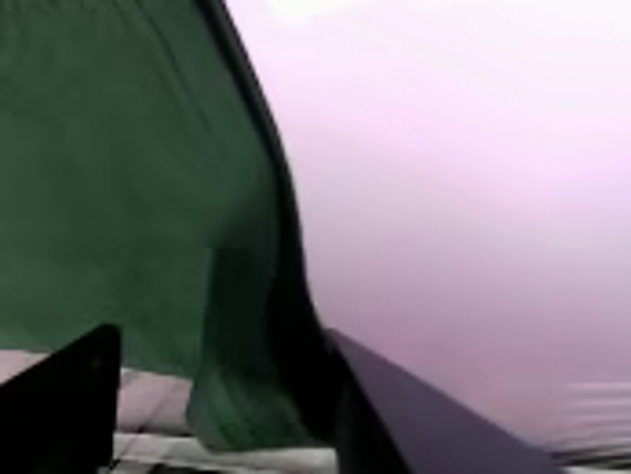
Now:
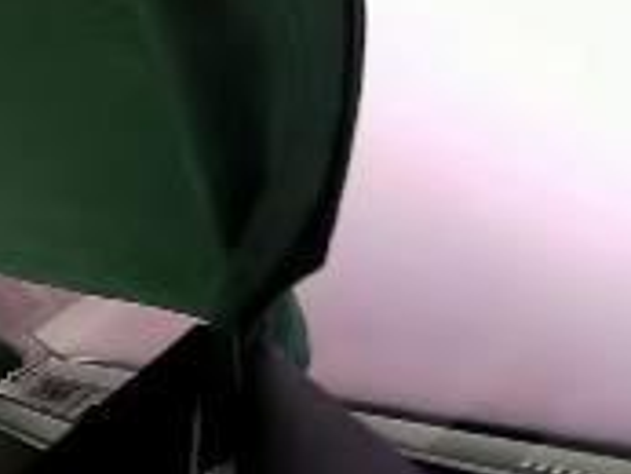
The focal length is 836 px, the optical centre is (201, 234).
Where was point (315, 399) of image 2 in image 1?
on the gripper
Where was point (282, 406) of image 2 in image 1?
on the gripper
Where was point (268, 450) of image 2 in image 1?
on the gripper
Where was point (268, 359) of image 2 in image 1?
on the gripper
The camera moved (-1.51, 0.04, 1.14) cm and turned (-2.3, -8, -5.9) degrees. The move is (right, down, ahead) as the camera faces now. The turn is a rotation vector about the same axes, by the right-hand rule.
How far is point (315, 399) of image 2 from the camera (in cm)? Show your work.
Same point in image 1: it moves with the camera, so can't triangulate
Depth ≈ 12.8 cm
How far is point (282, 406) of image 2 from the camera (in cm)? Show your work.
Same point in image 1: it moves with the camera, so can't triangulate
Depth ≈ 12.4 cm
